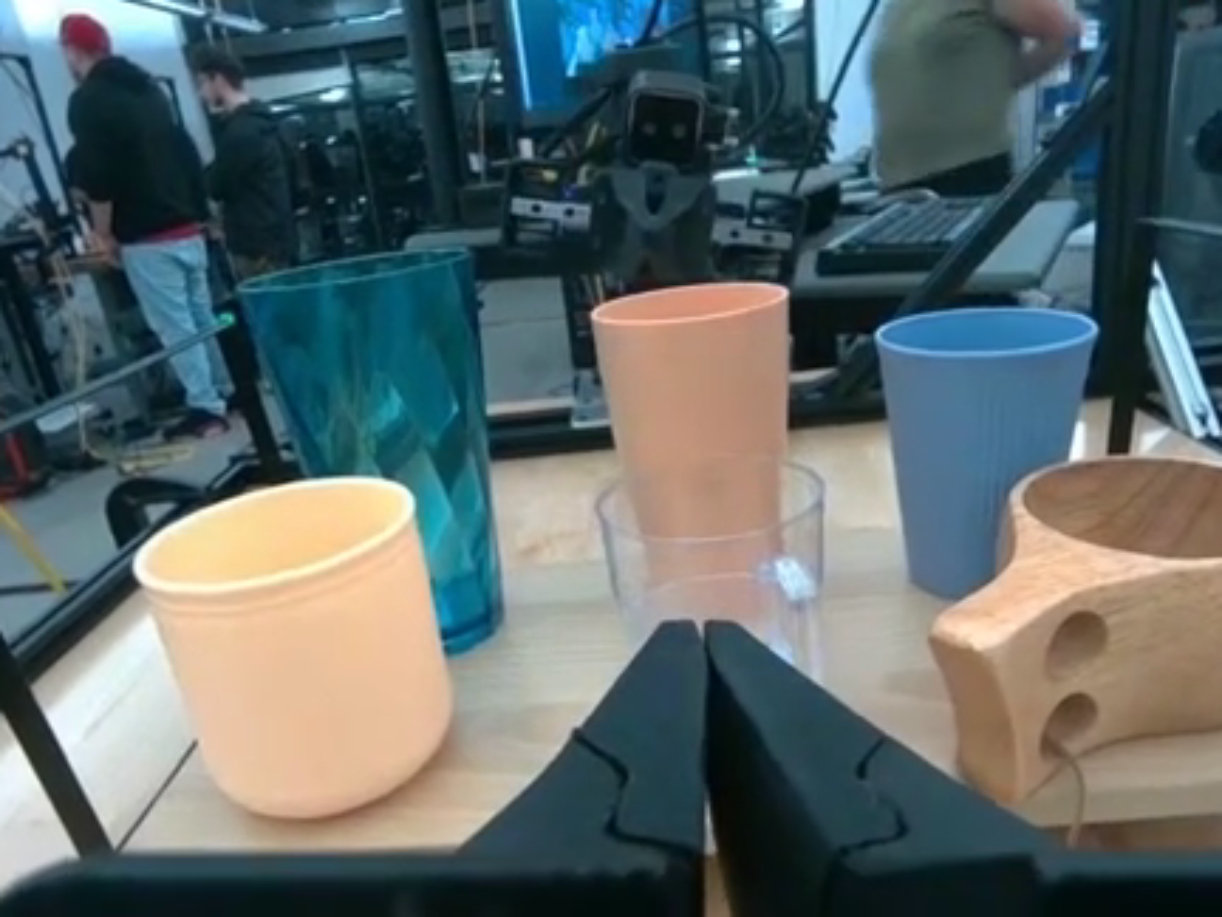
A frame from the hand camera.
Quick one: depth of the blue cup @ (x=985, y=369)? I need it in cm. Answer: 32.5 cm
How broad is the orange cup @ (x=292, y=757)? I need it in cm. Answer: 7.8 cm
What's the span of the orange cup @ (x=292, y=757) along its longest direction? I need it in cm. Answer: 11.6 cm
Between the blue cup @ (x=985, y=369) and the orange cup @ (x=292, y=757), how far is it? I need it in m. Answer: 0.266 m
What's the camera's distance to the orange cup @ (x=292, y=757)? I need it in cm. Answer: 27.9 cm
